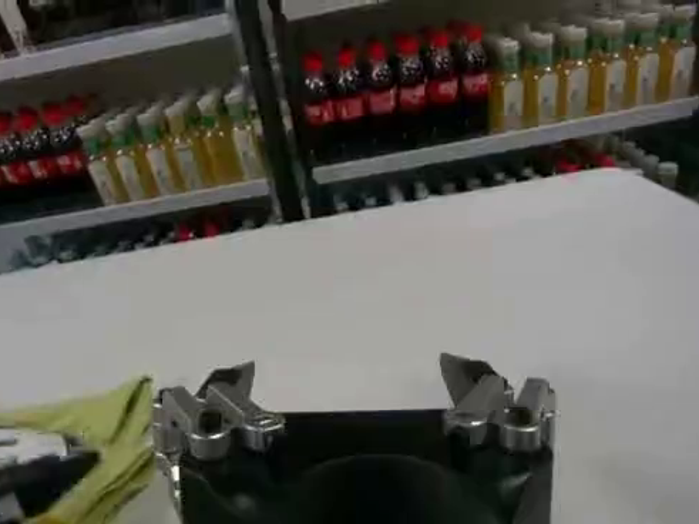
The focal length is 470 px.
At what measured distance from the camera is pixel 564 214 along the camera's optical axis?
531 millimetres

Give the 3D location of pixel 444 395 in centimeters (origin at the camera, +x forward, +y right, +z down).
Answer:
(31.4, 6.3, 8.9)

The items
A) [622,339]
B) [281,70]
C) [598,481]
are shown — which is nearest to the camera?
[598,481]

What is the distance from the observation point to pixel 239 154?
43.26 inches

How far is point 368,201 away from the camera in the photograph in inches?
49.72

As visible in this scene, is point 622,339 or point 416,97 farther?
point 416,97

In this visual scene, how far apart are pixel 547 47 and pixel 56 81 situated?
126.2cm

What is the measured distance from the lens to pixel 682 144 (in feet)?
3.939

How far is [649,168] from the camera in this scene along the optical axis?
1.154m

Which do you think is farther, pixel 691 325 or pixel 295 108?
pixel 295 108

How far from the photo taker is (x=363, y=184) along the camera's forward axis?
128.8 centimetres

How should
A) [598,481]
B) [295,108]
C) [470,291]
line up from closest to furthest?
[598,481] < [470,291] < [295,108]

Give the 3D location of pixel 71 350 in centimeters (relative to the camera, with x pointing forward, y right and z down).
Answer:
(43.9, -26.5, 8.5)

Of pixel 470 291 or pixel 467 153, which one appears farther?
pixel 467 153

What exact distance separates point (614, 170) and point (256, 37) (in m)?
0.682

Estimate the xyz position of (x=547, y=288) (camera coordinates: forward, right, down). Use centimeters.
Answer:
(40.7, 16.9, 2.3)

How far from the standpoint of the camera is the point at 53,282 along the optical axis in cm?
60.0

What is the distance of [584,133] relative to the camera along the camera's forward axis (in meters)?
1.075

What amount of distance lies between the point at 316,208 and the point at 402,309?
71.0 centimetres

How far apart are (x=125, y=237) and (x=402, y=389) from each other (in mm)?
1247

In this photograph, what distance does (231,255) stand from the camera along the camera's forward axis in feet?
1.905

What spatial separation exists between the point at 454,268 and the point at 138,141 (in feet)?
3.064

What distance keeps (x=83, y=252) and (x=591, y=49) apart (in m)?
1.375
